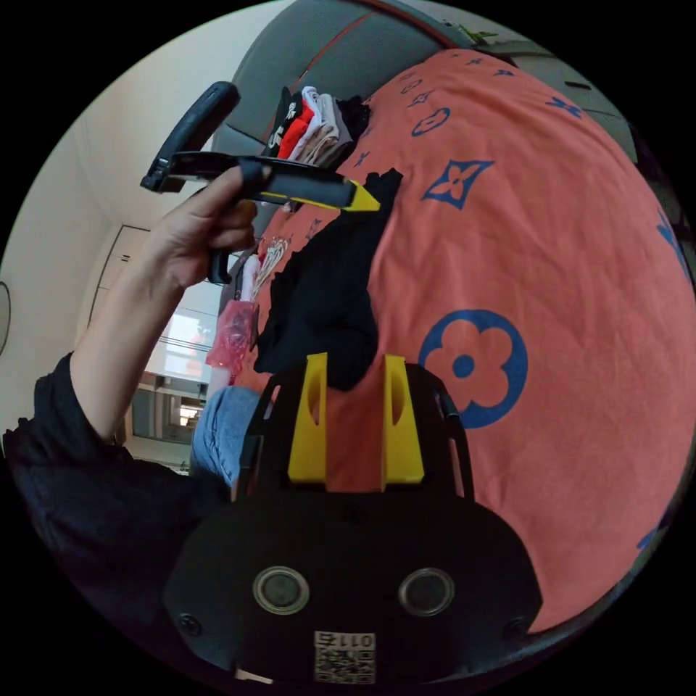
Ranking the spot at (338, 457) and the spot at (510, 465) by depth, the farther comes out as the spot at (338, 457).
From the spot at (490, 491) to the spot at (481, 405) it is 5 cm.
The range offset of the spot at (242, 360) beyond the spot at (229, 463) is 62 cm.
